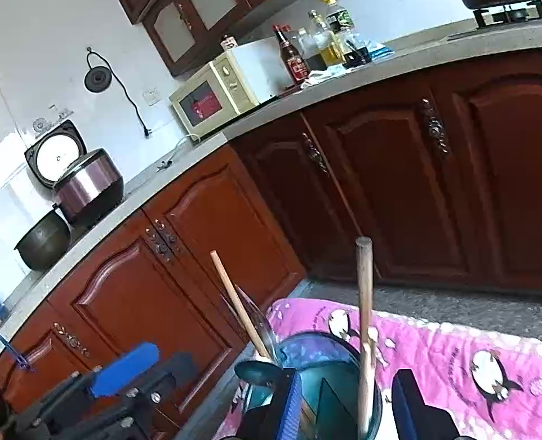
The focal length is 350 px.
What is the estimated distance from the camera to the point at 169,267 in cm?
115.7

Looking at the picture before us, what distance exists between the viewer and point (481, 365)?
24.4cm

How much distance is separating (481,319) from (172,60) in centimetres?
185.8

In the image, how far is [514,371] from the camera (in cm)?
21.8

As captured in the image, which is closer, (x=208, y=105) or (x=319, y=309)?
(x=319, y=309)

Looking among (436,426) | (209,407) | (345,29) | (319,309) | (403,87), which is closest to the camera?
(436,426)

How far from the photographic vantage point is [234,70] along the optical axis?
4.455ft

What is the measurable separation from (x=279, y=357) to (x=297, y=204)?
3.427 ft

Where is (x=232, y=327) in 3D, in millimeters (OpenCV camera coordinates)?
(-155, 406, 1299)

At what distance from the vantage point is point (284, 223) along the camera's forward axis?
1.43m

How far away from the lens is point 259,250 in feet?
4.58

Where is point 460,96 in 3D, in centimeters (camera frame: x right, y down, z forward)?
(40.8, -30.5, 67.8)

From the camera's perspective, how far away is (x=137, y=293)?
1081 mm

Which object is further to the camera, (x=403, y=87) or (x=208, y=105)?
(x=208, y=105)

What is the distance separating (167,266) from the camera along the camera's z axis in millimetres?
1154

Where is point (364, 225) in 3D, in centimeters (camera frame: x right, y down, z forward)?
(31.2, 1.6, 114.6)

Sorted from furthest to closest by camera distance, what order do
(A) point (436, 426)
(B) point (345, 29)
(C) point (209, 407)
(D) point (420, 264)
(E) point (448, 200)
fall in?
(C) point (209, 407) > (D) point (420, 264) > (B) point (345, 29) > (E) point (448, 200) > (A) point (436, 426)

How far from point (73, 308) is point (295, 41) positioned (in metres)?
1.20

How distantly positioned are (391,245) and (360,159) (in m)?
0.33

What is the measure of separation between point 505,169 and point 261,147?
2.647ft

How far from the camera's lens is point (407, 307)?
1147 millimetres

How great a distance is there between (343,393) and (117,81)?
71.38 inches

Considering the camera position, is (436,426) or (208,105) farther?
(208,105)
